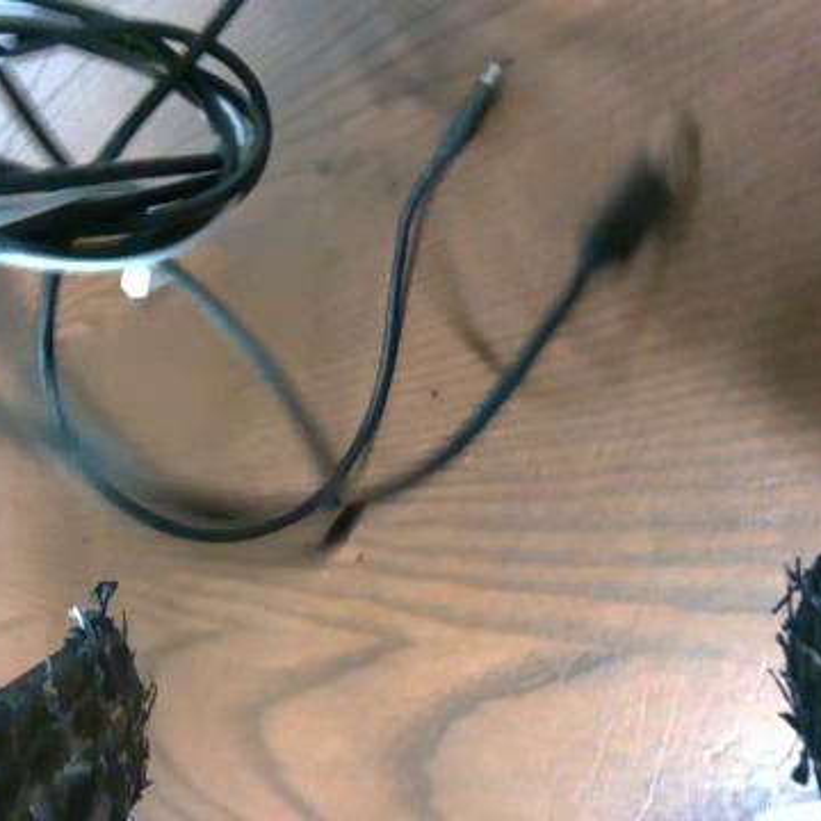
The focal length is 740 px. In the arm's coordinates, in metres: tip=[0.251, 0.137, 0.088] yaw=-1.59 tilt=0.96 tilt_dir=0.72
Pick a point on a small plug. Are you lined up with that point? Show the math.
Small plug: at (653, 197)
Going straight down, the gripper lands at: (756, 636)
Offset right in the picture: about -0.015 m
Offset up in the picture: about 0.111 m
Picture right, in the arm's axes = (cos(yaw), sin(yaw)) = (cos(-1.59), sin(-1.59)) = (-0.019, -1.000)
Picture up, in the arm's axes = (-sin(yaw), cos(yaw)) = (1.000, -0.019)
Move = offset right * picture right + offset up * picture up = -0.015 * (-0.019, -1.000) + 0.111 * (1.000, -0.019) = (0.111, 0.013) m
Target = tip + move = (0.251, 0.137) + (0.111, 0.013) = (0.362, 0.150) m
Distance to move = sqrt(0.111^2 + 0.013^2) = 0.112 m
Lined up (within 0.02 m)? 0.112 >= 0.02, so no
